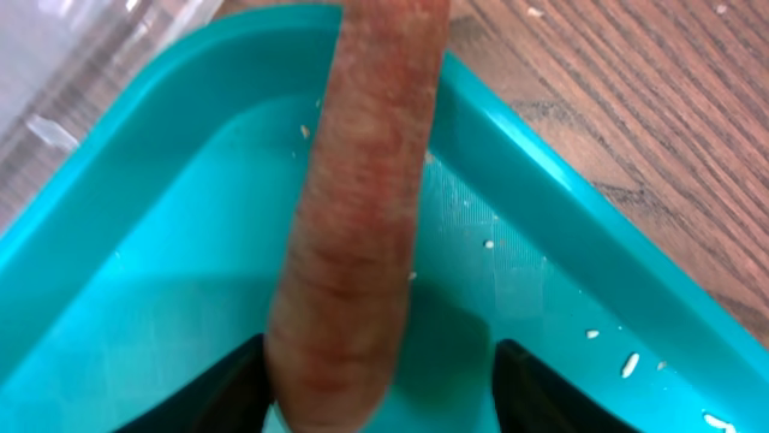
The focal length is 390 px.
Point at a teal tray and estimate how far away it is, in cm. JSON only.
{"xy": [142, 248], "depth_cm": 9.8}
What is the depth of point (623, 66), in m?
0.101
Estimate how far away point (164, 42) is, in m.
0.093
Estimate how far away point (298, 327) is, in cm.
8.2
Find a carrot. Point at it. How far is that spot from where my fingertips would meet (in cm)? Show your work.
Where the fingertips would meet: at (381, 356), depth ≈ 9.5 cm
Carrot: at (340, 304), depth ≈ 8.1 cm
Ahead = object depth - fingertip depth = 8.1 - 9.5 = -1.4 cm
Right of the fingertips ≈ -0.8 cm
Down from the fingertips ≈ -1.6 cm
Total distance = sqrt(ahead^2 + right^2 + down^2) = sqrt((-1.4)^2 + (-0.8)^2 + (-1.6)^2) = 2.3 cm
